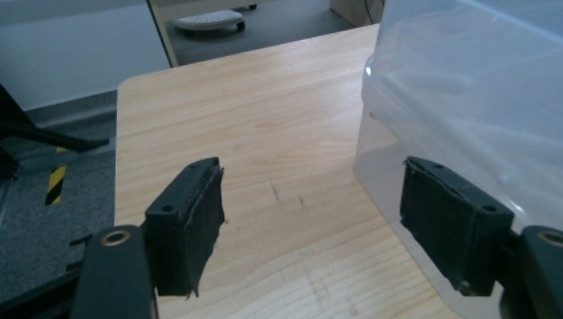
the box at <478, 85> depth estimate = 5.6 inches
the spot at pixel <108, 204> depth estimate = 39.5 inches
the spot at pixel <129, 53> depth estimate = 49.3 inches
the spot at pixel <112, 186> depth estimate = 41.5 inches
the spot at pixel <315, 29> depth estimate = 71.0 inches
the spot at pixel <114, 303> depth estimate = 1.9 inches
